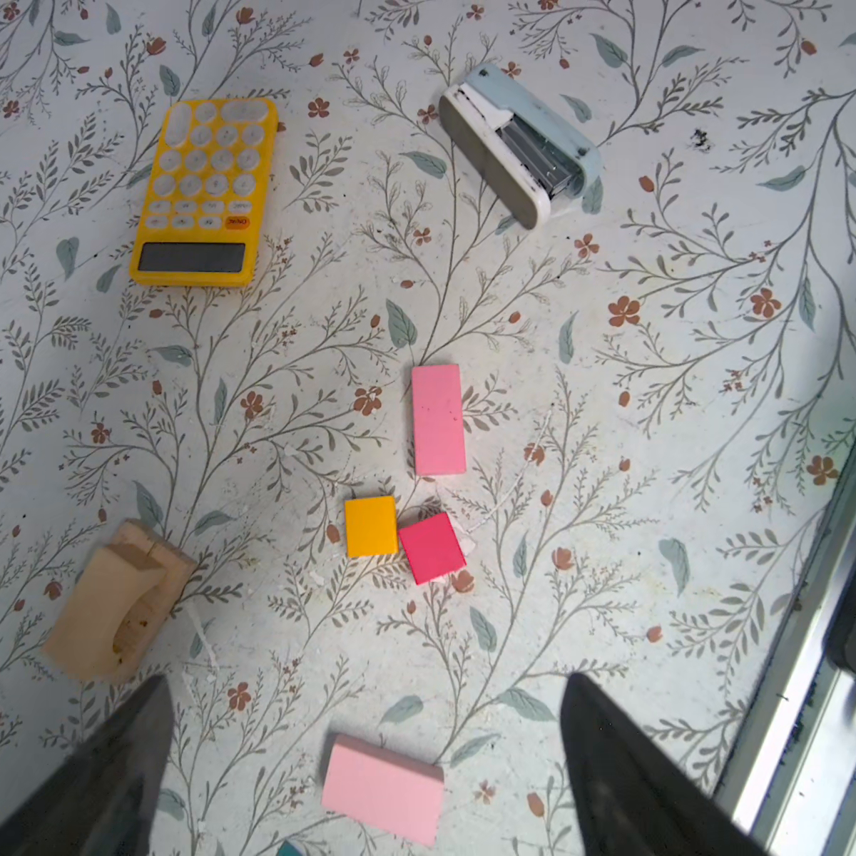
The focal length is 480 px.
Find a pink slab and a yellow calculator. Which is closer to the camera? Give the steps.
Pink slab: pixel (381, 789), depth ≈ 24.8 cm
Yellow calculator: pixel (210, 173), depth ≈ 33.5 cm
Depths: 24.8 < 33.5
Closer: pink slab
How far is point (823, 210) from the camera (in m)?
0.287
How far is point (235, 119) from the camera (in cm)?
34.4
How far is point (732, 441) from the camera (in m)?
0.270
